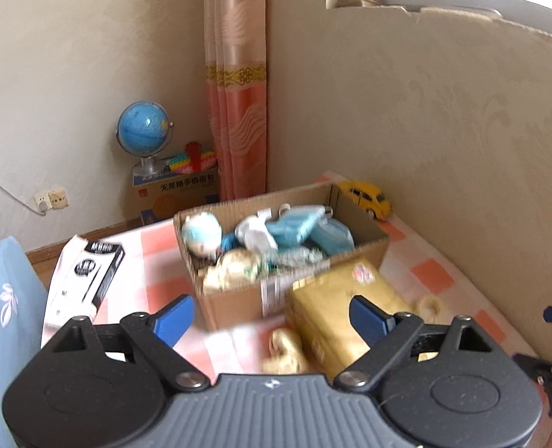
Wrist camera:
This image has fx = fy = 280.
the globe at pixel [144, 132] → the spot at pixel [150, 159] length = 16 centimeters
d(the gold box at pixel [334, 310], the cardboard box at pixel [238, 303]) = 9 centimeters
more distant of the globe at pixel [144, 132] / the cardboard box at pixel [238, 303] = the globe
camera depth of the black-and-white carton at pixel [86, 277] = 30 centimeters
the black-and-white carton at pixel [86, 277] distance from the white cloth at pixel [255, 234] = 24 centimeters
